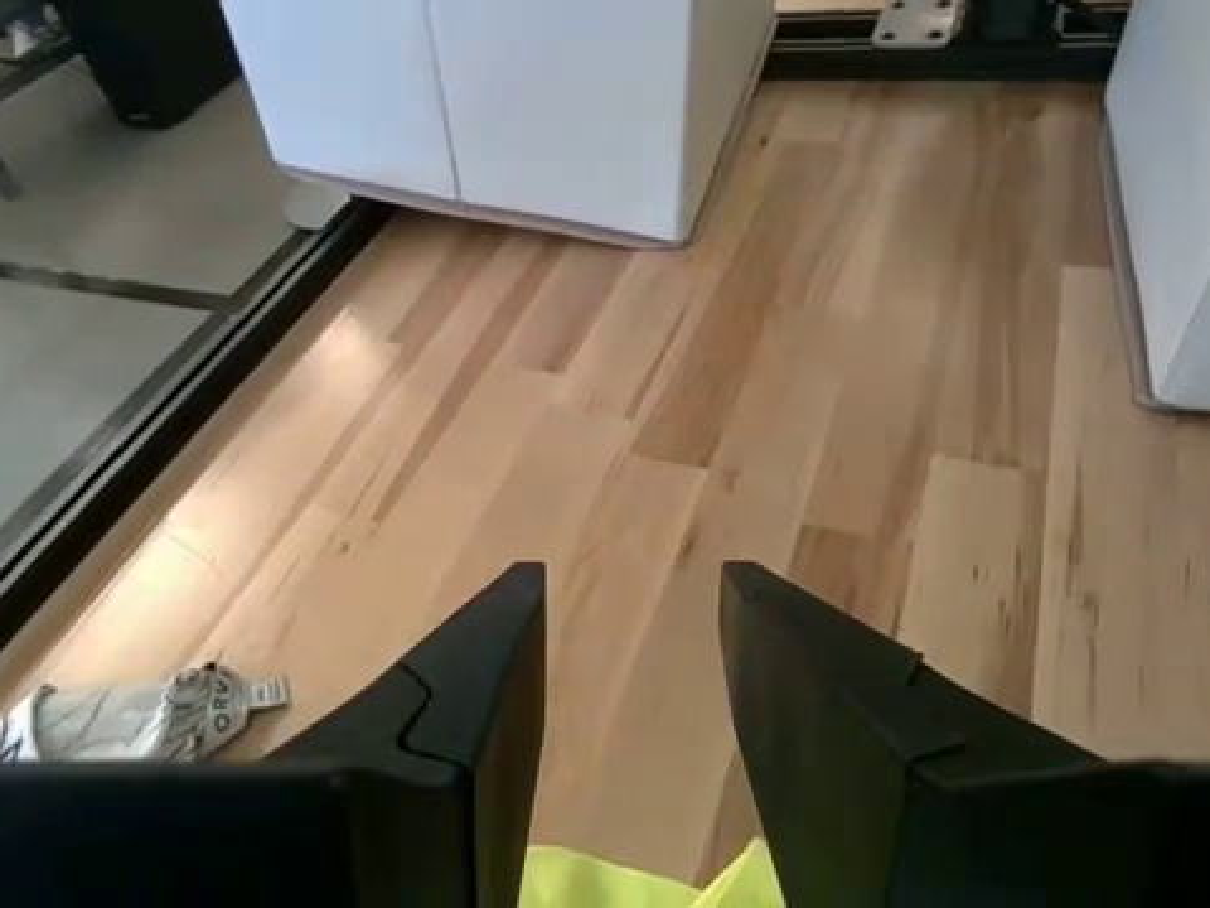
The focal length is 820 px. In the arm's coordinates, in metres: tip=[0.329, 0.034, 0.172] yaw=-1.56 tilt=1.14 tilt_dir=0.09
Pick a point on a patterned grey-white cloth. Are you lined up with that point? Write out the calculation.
Patterned grey-white cloth: at (109, 720)
Where the gripper would land, going straight down: below the picture
Offset right in the picture ≈ -0.231 m
Offset up in the picture ≈ 0.093 m
Picture right, in the arm's axes = (cos(yaw), sin(yaw)) = (cos(-1.56), sin(-1.56)) = (0.011, -1.000)
Picture up, in the arm's axes = (-sin(yaw), cos(yaw)) = (1.000, 0.011)
Move = offset right × picture right + offset up × picture up = -0.231 × (0.011, -1.000) + 0.093 × (1.000, 0.011) = (0.090, 0.232) m
Target = tip + move = (0.329, 0.034) + (0.090, 0.232) = (0.419, 0.266) m
Distance to move = √(0.090² + 0.232²) = 0.249 m
Lined up (within 0.02 m)? 0.249 ≥ 0.02, so no
